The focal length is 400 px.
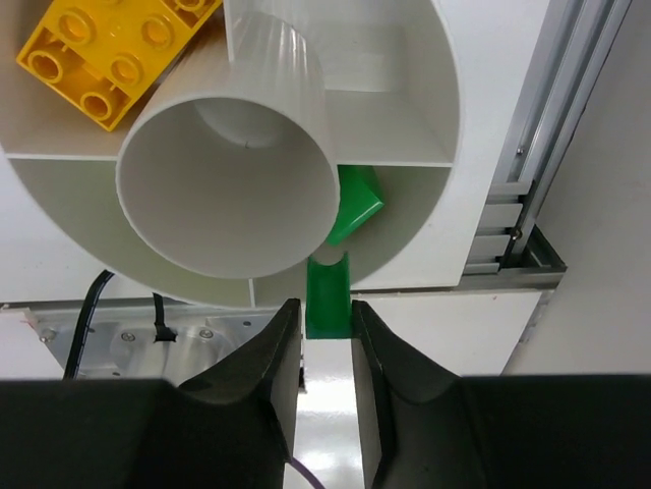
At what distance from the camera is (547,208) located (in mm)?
322

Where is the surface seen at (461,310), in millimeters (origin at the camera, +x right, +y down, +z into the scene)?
(106, 50, 331)

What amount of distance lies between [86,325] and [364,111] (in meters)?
0.207

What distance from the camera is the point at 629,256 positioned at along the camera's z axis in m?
0.245

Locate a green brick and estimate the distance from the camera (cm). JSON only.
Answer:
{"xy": [329, 295], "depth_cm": 13.5}

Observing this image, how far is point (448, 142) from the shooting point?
0.459 feet

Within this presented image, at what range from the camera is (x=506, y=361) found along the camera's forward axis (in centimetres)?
38.5

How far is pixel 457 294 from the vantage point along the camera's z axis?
0.320 meters

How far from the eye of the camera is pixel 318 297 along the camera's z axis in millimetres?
134

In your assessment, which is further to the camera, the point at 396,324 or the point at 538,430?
the point at 396,324

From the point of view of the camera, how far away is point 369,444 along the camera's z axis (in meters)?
0.098

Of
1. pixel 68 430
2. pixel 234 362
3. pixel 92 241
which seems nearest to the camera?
pixel 68 430

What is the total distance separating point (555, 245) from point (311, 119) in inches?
11.04

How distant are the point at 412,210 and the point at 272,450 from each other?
0.360 feet

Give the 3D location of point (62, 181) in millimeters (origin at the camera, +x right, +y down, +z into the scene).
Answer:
(-99, -25, 145)

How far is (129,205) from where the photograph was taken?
112mm

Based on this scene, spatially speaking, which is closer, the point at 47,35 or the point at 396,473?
the point at 396,473

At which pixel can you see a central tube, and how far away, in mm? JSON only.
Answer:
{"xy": [229, 188], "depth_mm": 162}

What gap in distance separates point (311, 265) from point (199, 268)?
3.8 centimetres
